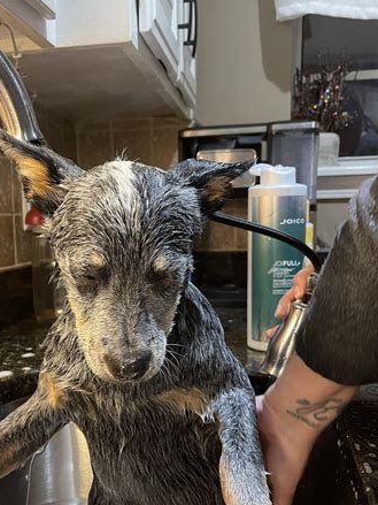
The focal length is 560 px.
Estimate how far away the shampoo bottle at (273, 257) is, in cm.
118.0
